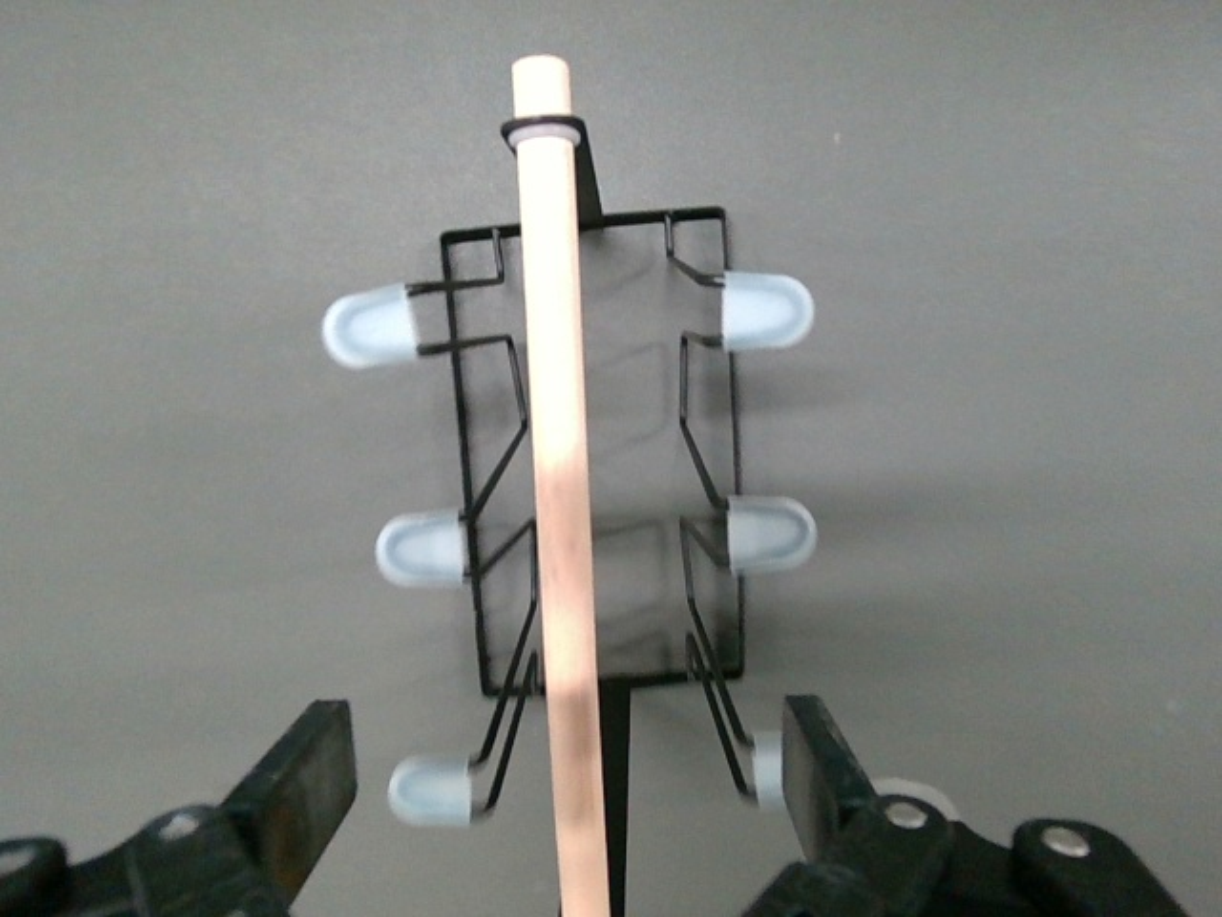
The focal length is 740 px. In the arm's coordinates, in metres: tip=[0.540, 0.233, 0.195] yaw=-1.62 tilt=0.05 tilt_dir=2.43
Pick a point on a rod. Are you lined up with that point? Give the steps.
Rod: at (541, 77)
Going straight down, the gripper lands at: (579, 697)
Gap right in the picture ≈ -0.003 m
Gap up in the picture ≈ 0.149 m
Picture right, in the arm's axes = (cos(yaw), sin(yaw)) = (cos(-1.62), sin(-1.62)) = (-0.049, -0.999)
Picture up, in the arm's axes = (-sin(yaw), cos(yaw)) = (0.999, -0.049)
Move = gap right × picture right + gap up × picture up = -0.003 × (-0.049, -0.999) + 0.149 × (0.999, -0.049) = (0.149, -0.004) m
Target = tip + move = (0.540, 0.233) + (0.149, -0.004) = (0.689, 0.229) m
Distance to move = √(0.149² + (-0.004)²) = 0.149 m
Lined up (within 0.02 m)? 0.149 ≥ 0.02, so no
